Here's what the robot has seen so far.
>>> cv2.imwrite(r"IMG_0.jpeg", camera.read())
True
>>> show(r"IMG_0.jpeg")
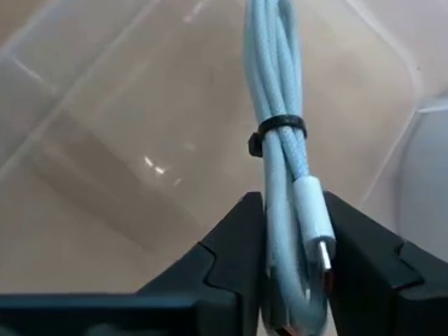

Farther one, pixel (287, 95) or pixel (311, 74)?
pixel (311, 74)
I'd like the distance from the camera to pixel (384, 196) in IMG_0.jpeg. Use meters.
0.174
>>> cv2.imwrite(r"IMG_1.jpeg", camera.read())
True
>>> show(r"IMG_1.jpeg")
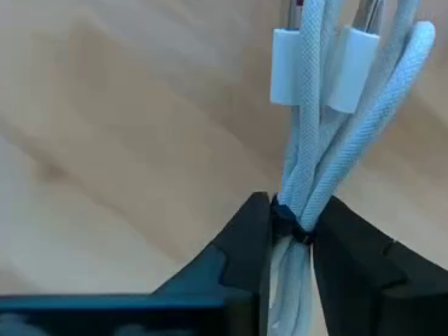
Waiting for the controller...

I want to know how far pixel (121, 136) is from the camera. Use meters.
0.127
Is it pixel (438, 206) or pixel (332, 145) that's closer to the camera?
pixel (332, 145)
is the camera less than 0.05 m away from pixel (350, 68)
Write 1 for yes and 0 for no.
0
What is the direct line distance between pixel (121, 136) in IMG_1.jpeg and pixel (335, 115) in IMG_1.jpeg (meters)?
0.072
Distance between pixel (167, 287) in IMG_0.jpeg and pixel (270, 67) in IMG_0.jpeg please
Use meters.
0.065
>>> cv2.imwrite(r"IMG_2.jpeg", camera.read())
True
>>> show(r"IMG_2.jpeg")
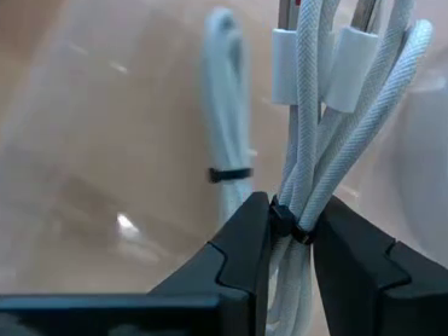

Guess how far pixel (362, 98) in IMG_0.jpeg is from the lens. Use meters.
0.171
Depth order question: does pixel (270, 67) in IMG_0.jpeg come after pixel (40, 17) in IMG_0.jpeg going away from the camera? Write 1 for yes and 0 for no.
0
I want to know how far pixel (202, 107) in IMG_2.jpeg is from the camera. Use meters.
0.165
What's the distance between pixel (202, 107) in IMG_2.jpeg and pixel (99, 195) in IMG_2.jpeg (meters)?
0.054
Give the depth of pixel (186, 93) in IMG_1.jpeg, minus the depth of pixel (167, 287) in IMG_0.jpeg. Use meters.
0.056
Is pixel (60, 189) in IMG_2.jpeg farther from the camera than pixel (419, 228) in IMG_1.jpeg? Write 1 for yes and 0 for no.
1
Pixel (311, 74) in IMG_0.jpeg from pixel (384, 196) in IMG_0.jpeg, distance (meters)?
0.065
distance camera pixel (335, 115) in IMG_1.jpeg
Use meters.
0.082
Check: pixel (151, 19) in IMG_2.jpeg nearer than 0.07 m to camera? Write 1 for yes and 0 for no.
0
